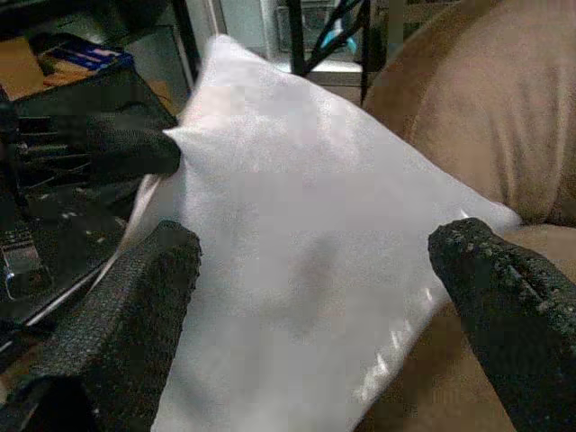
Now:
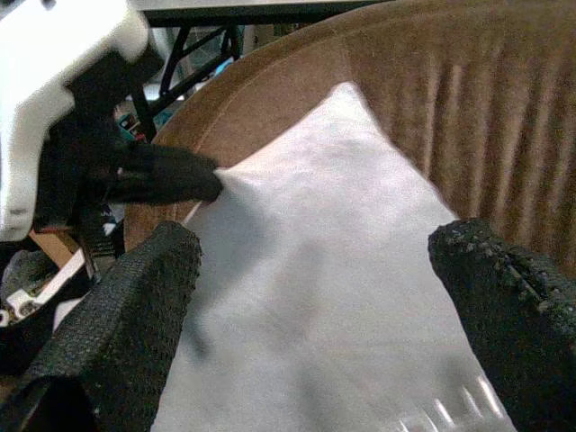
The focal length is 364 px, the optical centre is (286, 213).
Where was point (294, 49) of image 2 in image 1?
out of view
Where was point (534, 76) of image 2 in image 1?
out of view
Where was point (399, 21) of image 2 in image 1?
out of view
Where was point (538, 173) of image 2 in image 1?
out of view
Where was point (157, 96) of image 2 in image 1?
[311, 56]
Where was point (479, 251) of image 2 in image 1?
on the gripper
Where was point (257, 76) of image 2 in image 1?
[489, 15]
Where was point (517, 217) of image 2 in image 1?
out of view
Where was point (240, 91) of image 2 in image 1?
[473, 28]
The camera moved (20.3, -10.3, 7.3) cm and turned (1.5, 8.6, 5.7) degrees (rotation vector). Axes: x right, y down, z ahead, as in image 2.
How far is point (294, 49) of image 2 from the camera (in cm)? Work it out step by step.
In image 1: out of view, so can't triangulate
Depth: about 47.4 cm
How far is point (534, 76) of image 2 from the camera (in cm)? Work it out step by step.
In image 1: out of view, so can't triangulate
Depth: about 43.2 cm
